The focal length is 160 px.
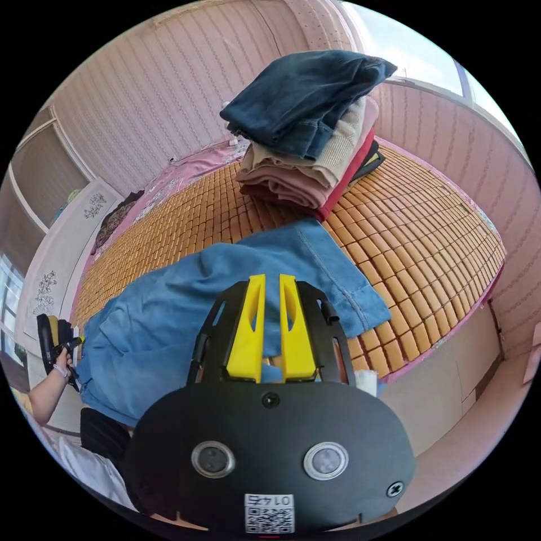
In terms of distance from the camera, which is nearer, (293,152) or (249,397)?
(249,397)

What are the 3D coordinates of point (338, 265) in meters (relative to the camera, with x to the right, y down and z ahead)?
(0.096, -0.017, 0.217)

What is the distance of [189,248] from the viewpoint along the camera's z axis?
1.121 ft

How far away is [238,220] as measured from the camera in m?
0.34

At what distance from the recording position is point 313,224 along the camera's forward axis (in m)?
0.26

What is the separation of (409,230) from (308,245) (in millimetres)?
195

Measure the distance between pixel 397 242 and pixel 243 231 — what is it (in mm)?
287

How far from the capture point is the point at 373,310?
0.579 ft

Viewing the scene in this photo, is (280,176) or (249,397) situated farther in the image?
(280,176)

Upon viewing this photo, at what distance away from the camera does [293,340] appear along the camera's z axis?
7.0 cm

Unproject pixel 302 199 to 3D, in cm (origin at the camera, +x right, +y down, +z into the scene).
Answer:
(4.5, -11.1, 21.2)

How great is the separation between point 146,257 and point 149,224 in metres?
0.24

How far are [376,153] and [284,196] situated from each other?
33.5 centimetres

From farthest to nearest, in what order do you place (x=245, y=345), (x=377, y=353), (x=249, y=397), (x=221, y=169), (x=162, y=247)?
(x=221, y=169), (x=162, y=247), (x=377, y=353), (x=245, y=345), (x=249, y=397)

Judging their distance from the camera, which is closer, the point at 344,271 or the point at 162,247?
the point at 344,271

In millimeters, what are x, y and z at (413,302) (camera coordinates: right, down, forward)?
(192, 35, 162)

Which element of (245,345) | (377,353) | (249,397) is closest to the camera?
(249,397)

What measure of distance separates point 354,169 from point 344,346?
31.6cm

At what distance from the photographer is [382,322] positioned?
0.17 metres

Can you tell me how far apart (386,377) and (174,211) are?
71.9 centimetres

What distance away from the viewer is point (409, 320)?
0.505 ft

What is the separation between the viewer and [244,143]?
28.66 inches

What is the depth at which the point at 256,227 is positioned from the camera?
310 millimetres
